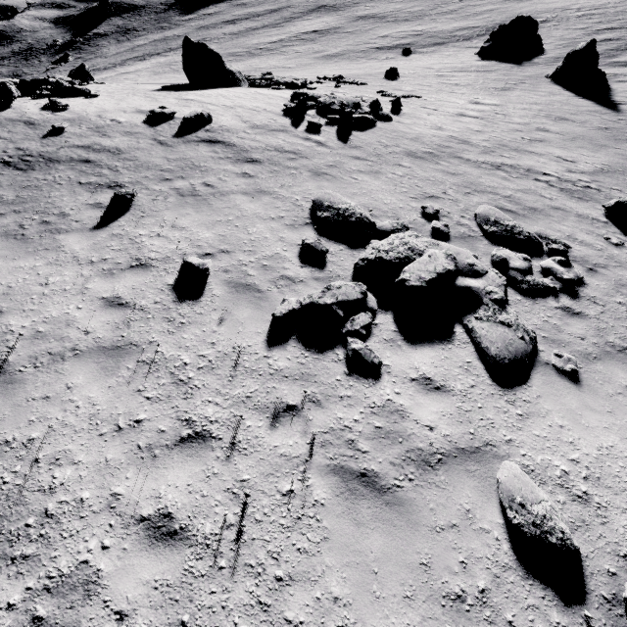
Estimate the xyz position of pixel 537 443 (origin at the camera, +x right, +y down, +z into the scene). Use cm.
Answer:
(342, 198, 479)

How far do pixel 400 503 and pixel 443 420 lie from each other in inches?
56.7

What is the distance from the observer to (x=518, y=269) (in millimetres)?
7520

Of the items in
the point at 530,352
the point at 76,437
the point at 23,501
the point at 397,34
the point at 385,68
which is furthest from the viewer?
the point at 397,34

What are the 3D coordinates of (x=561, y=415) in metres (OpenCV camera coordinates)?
(4.10, 1.69, 5.18)

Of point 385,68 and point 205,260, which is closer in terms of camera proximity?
point 205,260

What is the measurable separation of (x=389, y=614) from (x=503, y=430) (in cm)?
297

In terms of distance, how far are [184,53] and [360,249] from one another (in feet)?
66.7

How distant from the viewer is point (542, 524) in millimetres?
3900

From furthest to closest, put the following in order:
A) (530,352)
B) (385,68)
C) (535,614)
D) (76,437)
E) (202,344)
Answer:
(385,68), (530,352), (202,344), (76,437), (535,614)

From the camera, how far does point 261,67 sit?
129 feet

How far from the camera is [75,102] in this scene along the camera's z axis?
45.5ft

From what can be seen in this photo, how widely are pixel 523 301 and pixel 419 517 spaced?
5403 millimetres

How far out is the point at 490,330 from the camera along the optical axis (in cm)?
603

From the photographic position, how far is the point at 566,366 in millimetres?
5840

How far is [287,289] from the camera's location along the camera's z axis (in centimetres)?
650

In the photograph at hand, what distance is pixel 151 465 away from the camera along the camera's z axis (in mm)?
4141

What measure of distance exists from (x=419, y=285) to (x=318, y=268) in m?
2.19

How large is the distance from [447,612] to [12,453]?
5662mm

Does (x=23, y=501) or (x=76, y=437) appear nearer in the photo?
(x=23, y=501)

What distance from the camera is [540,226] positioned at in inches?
364

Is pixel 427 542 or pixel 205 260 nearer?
pixel 427 542

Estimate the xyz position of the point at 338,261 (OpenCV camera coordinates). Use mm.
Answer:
(584, -1226, 7332)
